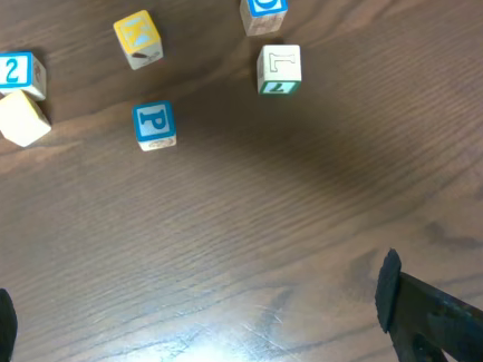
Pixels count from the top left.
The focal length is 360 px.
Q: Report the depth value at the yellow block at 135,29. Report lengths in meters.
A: 0.292 meters.
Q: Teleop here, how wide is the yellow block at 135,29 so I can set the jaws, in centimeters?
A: 3.0 centimeters.
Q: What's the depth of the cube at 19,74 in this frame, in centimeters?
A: 28.8 centimeters.
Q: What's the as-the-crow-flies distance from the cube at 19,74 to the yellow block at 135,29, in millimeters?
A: 99 millimeters.
